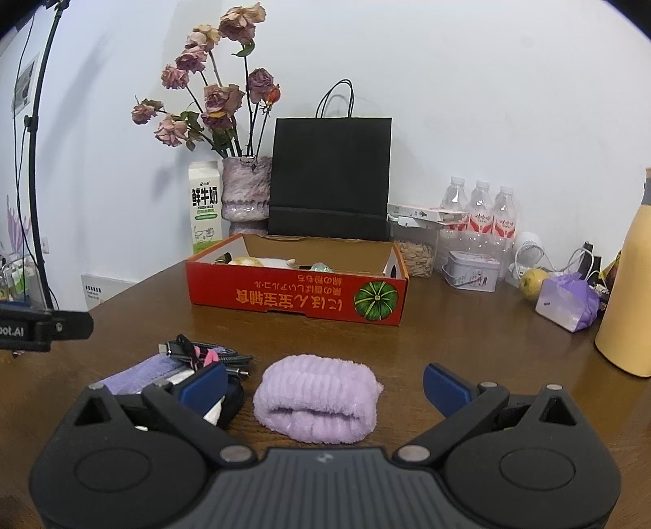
closer to camera (the spot at pixel (x=429, y=198) vs the spot at pixel (x=293, y=338)): the spot at pixel (x=293, y=338)
camera depth of the spot at pixel (x=120, y=90): 27 inches
depth at the spot at pixel (x=333, y=298): 16 inches
the spot at pixel (x=562, y=368) depth from viewpoint: 12 inches
Euclidean distance the spot at pixel (x=562, y=368) to the spot at pixel (x=120, y=90): 54 inches
measured depth of the spot at pixel (x=122, y=127): 29 inches
